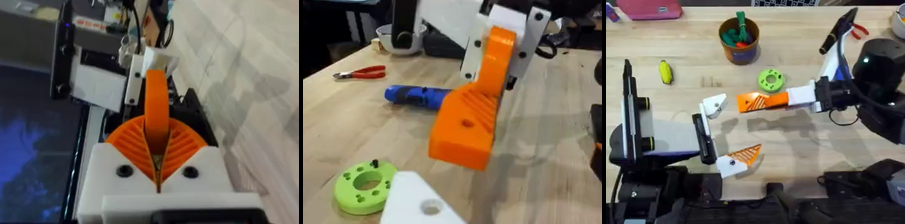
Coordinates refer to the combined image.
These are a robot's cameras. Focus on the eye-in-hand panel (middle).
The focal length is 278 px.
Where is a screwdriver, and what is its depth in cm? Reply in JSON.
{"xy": [418, 94], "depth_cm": 56.3}
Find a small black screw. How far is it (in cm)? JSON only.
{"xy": [373, 162], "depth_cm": 39.7}
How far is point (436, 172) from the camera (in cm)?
41.8
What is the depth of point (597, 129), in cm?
48.3
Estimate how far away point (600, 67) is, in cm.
43.0
